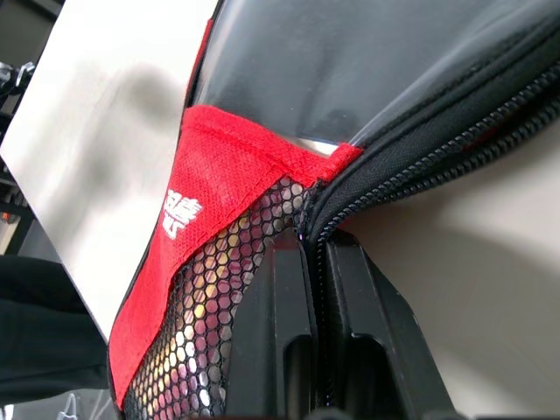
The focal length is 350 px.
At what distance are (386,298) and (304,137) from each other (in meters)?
0.067

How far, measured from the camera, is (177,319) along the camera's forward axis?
0.334 feet

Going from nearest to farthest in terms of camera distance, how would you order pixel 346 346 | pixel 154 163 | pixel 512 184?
1. pixel 346 346
2. pixel 512 184
3. pixel 154 163

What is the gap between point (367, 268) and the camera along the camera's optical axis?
0.072m

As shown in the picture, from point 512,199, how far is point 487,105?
0.108 feet

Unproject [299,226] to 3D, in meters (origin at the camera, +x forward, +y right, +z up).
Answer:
(0.089, 0.006, -0.004)

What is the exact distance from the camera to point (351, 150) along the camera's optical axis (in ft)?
0.269

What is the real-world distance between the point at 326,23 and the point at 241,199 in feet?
0.234

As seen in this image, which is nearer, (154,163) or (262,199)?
(262,199)

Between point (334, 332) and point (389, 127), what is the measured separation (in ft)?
0.147

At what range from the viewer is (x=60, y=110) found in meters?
0.400

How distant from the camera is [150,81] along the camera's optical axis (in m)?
0.270

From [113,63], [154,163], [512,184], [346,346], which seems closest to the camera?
[346,346]

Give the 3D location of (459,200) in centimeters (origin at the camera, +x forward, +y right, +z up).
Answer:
(9.3, 5.0, 0.2)

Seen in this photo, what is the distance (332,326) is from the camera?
66 mm

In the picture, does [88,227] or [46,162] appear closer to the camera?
[88,227]

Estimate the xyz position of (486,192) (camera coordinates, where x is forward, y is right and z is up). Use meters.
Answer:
(0.090, 0.056, 0.005)

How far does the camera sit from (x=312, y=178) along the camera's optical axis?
93 mm

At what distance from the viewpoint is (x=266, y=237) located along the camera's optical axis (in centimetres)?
9.5

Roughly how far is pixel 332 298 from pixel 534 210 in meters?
0.058

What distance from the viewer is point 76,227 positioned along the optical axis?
276 mm

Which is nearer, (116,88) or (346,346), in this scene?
(346,346)

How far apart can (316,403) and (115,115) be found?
0.973 feet
